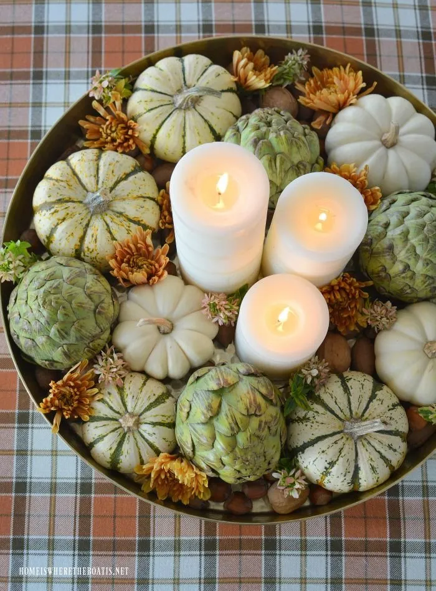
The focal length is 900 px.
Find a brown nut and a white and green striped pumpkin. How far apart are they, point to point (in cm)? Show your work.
Brown nut: at (285, 501), depth ≈ 77.3 cm
White and green striped pumpkin: at (94, 204), depth ≈ 77.6 cm
Difference across the image ≈ 30.5 cm
Depth difference = 77.6 - 77.3 = 0.3 cm
Straight-line distance = √(difference across the image² + depth difference²) = √(30.5² + 0.3²) = 30.5 cm
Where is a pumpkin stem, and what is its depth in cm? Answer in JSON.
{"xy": [193, 96], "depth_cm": 79.2}
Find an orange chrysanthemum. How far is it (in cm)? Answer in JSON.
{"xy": [331, 91], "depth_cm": 83.7}
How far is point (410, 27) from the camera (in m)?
0.952
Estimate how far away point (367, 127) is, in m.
0.820
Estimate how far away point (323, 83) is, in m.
0.850
